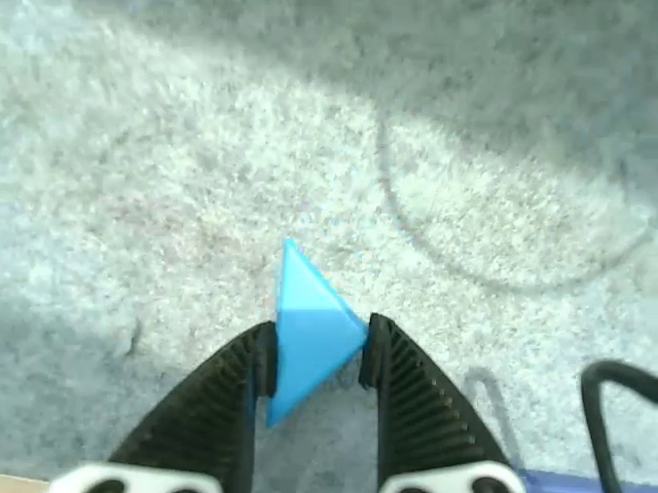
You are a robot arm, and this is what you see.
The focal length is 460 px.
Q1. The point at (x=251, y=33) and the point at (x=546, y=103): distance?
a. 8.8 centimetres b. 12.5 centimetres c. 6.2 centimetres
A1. a. 8.8 centimetres

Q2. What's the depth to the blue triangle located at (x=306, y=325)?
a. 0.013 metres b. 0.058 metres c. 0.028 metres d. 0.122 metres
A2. d. 0.122 metres

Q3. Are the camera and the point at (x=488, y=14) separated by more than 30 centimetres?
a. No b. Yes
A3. a. No

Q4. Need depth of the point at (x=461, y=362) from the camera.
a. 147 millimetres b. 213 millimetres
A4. a. 147 millimetres

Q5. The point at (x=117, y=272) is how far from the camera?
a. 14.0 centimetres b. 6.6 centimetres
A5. a. 14.0 centimetres

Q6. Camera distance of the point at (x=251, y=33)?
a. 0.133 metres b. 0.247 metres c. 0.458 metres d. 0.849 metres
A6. a. 0.133 metres

